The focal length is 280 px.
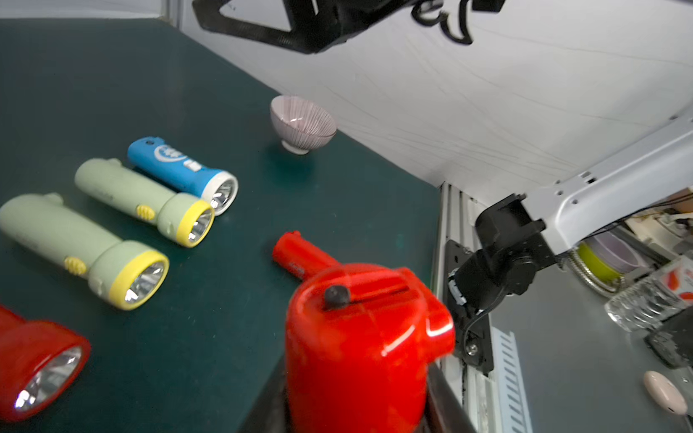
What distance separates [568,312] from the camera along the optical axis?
510 millimetres

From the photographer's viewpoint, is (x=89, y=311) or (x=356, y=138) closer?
(x=89, y=311)

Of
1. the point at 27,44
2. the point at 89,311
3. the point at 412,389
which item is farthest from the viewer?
the point at 27,44

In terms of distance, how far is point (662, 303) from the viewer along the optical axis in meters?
0.49

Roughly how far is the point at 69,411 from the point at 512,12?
2.342ft

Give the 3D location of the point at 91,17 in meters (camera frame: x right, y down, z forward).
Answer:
(-0.471, -0.346, 0.538)

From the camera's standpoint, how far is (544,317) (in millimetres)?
471

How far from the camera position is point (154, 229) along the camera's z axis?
1.006 ft

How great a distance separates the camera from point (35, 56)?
418 mm

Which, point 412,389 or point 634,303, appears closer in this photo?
point 412,389

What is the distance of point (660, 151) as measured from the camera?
267mm

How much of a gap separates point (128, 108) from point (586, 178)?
1.979ft

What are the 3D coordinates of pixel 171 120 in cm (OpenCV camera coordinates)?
(-26.6, -13.8, 44.2)

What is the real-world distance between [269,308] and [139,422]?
120 millimetres

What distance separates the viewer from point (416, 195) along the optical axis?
58.7 cm

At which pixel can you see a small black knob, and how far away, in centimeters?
(336,296), 6.9 centimeters

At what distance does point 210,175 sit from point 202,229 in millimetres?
56

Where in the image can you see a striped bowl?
(303, 122)

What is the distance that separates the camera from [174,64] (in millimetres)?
557
